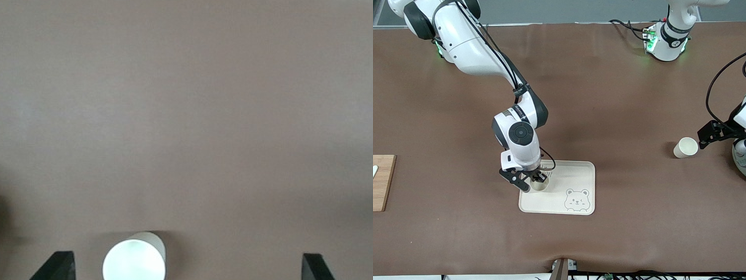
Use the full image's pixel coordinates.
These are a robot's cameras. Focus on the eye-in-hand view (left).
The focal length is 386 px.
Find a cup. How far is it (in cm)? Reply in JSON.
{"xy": [133, 269], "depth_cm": 48.1}
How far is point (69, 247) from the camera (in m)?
0.56
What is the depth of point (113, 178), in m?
0.56
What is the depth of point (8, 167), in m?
0.56
